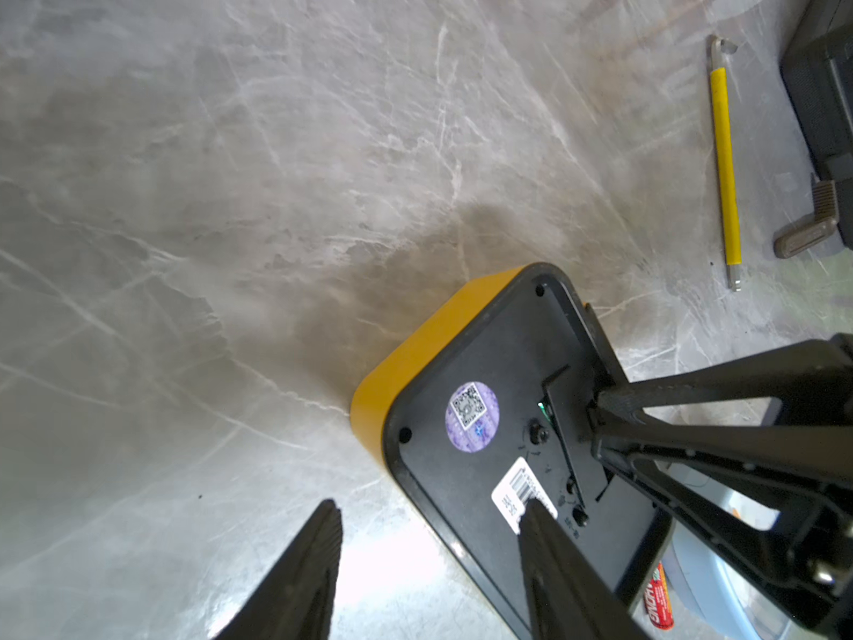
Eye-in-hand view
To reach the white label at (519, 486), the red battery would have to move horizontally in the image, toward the left.
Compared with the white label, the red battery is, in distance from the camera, farther.
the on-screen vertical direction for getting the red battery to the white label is up
